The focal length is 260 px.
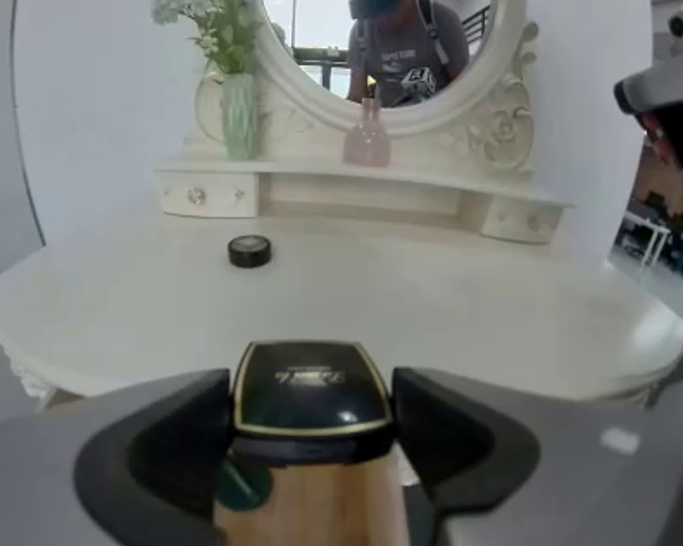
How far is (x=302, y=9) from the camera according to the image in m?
0.33

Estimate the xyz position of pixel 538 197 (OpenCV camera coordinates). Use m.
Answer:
(0.332, -0.117, 0.376)

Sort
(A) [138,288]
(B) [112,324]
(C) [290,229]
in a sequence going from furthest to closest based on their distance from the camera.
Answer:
(C) [290,229]
(A) [138,288]
(B) [112,324]

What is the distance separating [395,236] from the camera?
38.7 cm

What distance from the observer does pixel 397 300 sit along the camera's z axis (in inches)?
9.97

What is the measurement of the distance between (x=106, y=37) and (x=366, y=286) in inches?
28.47

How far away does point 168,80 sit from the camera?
1.192ft

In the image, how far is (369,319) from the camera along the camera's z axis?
22.5 centimetres

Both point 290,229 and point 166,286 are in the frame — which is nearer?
point 166,286

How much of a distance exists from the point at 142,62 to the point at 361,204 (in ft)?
1.80

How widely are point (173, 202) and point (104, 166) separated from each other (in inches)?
13.29

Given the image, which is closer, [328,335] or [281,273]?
[328,335]

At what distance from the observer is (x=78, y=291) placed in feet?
0.60

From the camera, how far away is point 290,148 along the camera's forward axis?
43.6cm

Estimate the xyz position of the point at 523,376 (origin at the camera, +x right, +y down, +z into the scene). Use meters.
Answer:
(0.145, 0.084, 0.185)

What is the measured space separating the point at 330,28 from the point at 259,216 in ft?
1.25

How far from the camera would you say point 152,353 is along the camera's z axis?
15.6 cm

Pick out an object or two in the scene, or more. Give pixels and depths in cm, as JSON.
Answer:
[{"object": "small round black tin", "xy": [249, 252], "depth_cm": 26.3}, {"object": "white dressing-table worktop", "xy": [476, 304], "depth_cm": 26.3}]
